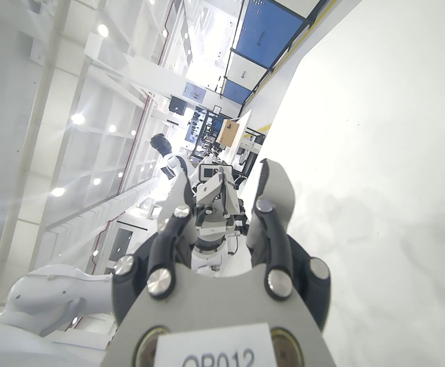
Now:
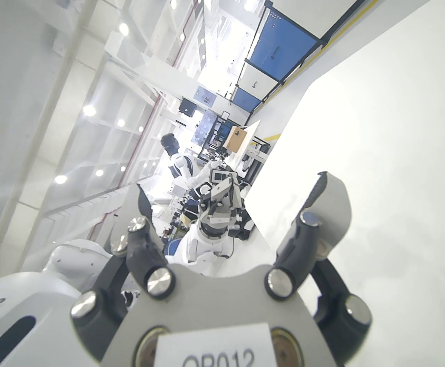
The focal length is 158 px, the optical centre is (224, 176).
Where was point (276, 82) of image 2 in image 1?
[265, 69]
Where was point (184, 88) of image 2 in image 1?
[172, 86]
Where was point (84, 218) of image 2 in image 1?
[86, 228]
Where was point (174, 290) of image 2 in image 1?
on the gripper
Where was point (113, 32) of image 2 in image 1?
[91, 34]
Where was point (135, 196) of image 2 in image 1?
moved
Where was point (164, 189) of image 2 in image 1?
[164, 191]
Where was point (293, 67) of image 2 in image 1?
[281, 52]
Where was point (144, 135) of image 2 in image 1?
[137, 138]
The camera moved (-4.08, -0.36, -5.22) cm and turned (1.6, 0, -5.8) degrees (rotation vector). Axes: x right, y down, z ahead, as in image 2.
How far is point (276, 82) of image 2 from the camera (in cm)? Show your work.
Same point in image 1: (265, 69)
Lens distortion: small
Corrected for the turn = (265, 69) rotated by (-1.6, 0, 5.8) degrees = (274, 80)
Parallax in x = 274 − 276 = -2 px, too small to triangulate
Estimated depth ≈ 354.1 cm
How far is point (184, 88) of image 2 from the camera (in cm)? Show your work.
Same point in image 1: (172, 86)
Lens distortion: small
Corrected for the turn = (172, 86) rotated by (-1.6, 0, 5.8) degrees = (182, 87)
Parallax in x = 182 − 184 = -2 px, too small to triangulate
Estimated depth ≈ 390.8 cm
